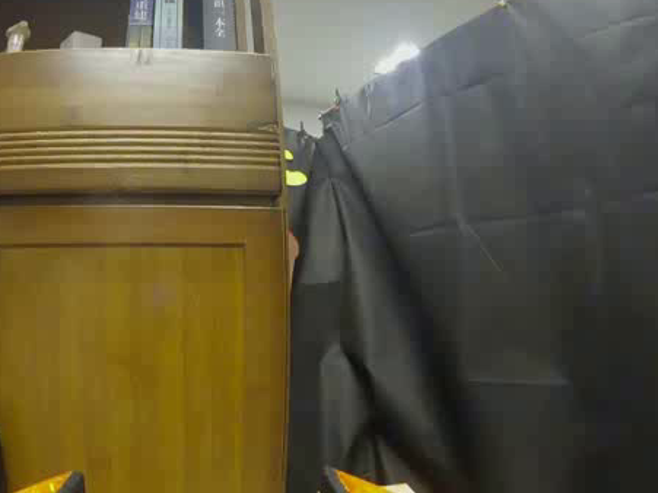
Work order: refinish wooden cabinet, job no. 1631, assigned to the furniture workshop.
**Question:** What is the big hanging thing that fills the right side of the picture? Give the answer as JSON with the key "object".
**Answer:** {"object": "dark curtain"}

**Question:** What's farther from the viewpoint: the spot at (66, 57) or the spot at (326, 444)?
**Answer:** spot at (326, 444)

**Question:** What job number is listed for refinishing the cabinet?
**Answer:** Job no. 1631

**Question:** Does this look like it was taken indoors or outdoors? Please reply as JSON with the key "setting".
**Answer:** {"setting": "indoors"}

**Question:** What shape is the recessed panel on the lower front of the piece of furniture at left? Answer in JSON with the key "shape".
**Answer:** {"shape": "rectangular"}

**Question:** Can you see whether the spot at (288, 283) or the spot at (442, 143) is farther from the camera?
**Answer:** spot at (442, 143)

